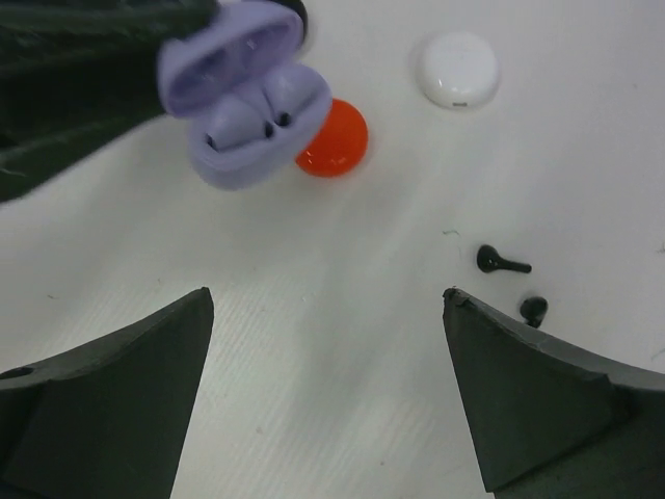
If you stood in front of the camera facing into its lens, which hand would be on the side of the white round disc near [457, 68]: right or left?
Left
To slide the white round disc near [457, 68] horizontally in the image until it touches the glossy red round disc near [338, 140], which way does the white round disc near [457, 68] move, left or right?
Left
